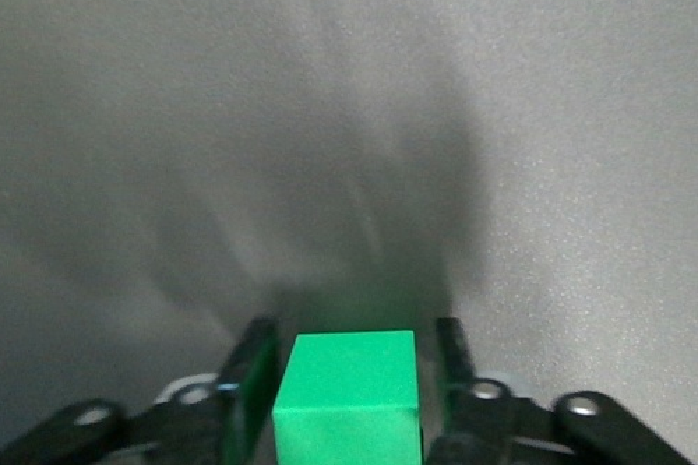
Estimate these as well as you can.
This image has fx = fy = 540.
What is the distance that the fingertips are from the green cube located at x=349, y=405?
around 4.6 cm
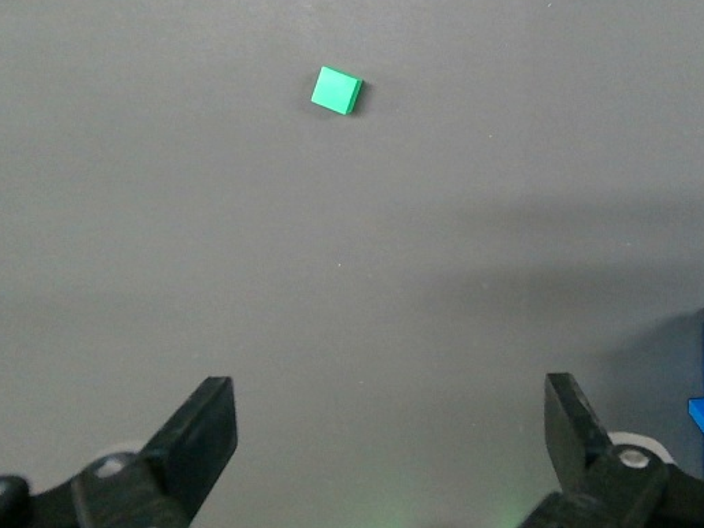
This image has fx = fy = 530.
What is the distance that the fingertips are from the green cube located at x=339, y=90?
around 38.5 cm
